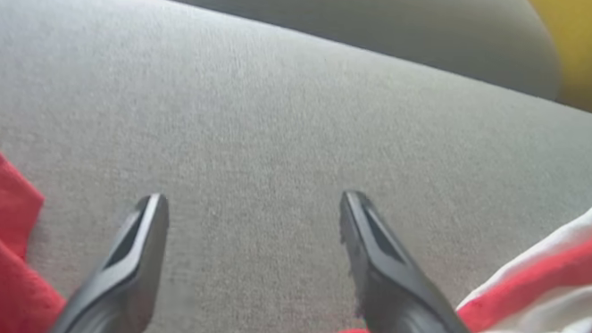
How far back from pixel (104, 128) is pixel (458, 245) along the optical axis?
A. 24 mm B. 42 mm C. 129 mm D. 73 mm
Answer: B
how about pixel (192, 9), is it farther than 200 mm from the camera
A. No B. Yes
Answer: B
Is it pixel (403, 320) or pixel (95, 150) that's farther from the camera?
A. pixel (95, 150) B. pixel (403, 320)
Answer: A
Is pixel (100, 282) more distant from the camera than 100 mm?
A. Yes B. No
Answer: B
Checking: how far is pixel (146, 180) from my camera right now?
A. 291 mm B. 427 mm C. 197 mm
Answer: C
what is distance between pixel (100, 282) and pixel (146, 180)
A. 585 mm B. 124 mm C. 269 mm D. 1271 mm
Answer: B
